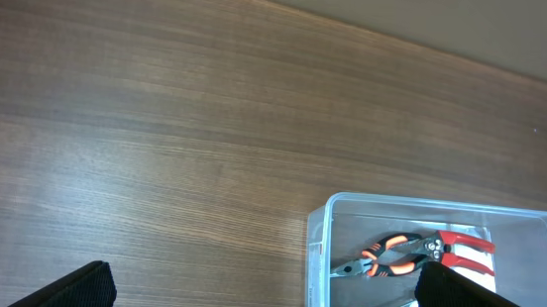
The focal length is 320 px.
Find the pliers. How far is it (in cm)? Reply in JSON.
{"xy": [431, 248], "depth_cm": 43.6}
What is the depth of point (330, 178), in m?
0.45
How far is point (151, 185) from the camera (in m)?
0.40
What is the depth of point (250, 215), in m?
0.42
